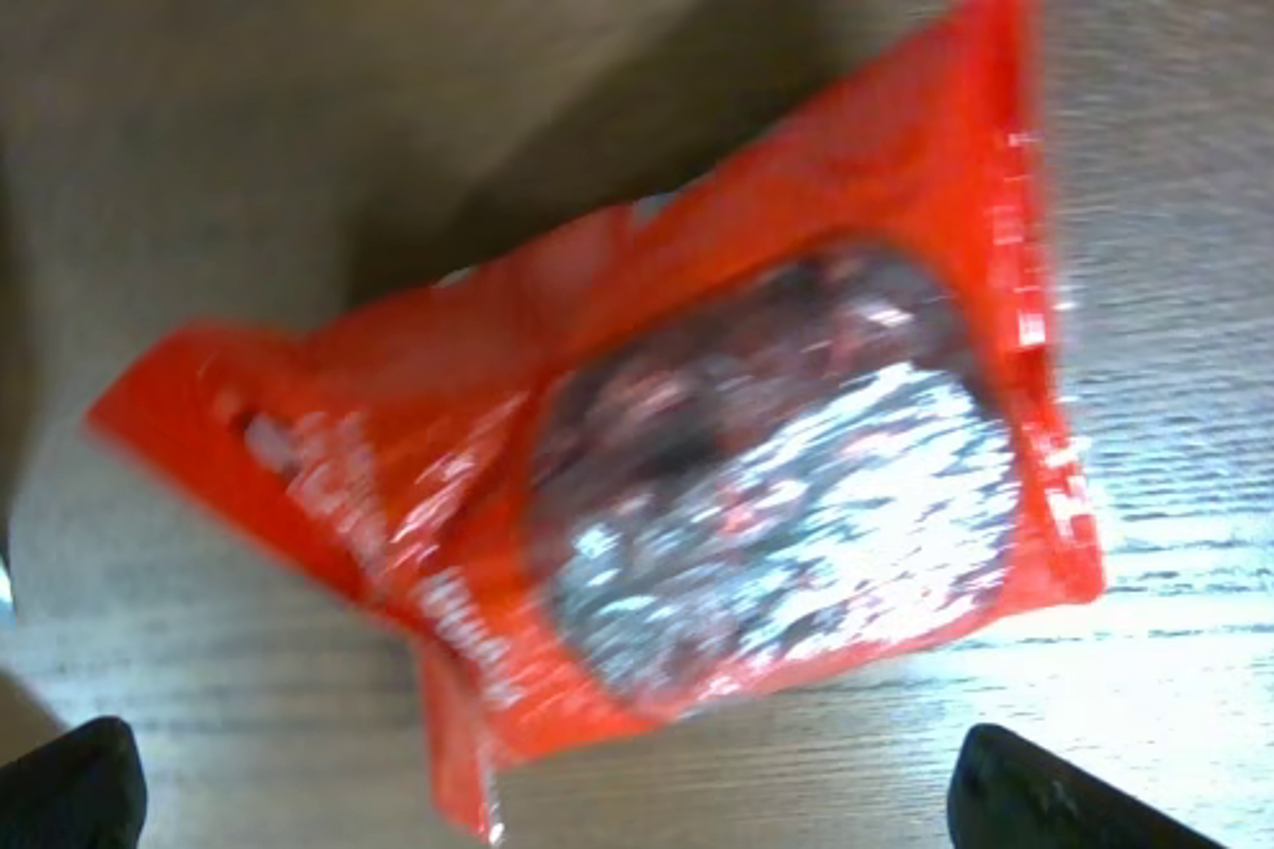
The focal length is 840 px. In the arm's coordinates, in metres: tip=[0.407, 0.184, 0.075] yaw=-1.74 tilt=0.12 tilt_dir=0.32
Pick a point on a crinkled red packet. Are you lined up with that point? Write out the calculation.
Crinkled red packet: at (667, 461)
Going straight down, the gripper lands at: (558, 592)
Gap right in the image ≈ 0.017 m
Gap up in the image ≈ 0.022 m
Image right, in the arm's axes = (cos(yaw), sin(yaw)) = (cos(-1.74), sin(-1.74)) = (-0.168, -0.986)
Image up, in the arm's axes = (-sin(yaw), cos(yaw)) = (0.986, -0.168)
Move = gap right · image right + gap up · image up = 0.017 · (-0.168, -0.986) + 0.022 · (0.986, -0.168) = (0.019, -0.020) m
Goal = tip + move = (0.407, 0.184) + (0.019, -0.020) = (0.426, 0.164) m
Distance to move = √(0.019² + (-0.020)²) = 0.028 m
Lined up (within 0.02 m)? 0.028 ≥ 0.02, so no
